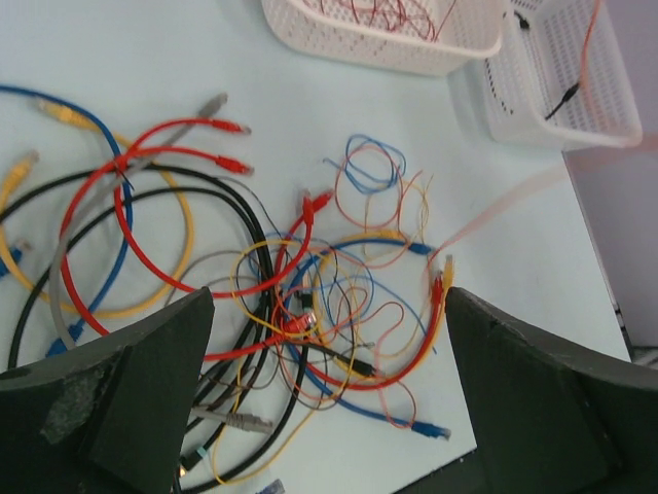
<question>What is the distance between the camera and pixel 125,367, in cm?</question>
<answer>~8.6 cm</answer>
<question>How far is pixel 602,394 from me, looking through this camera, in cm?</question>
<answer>~6.3 cm</answer>
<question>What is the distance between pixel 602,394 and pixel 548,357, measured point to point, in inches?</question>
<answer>~0.8 in</answer>
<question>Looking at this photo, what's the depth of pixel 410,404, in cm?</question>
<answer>~46.4 cm</answer>
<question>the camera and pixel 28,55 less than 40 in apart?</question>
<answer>yep</answer>
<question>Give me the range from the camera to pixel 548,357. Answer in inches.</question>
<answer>~3.2 in</answer>
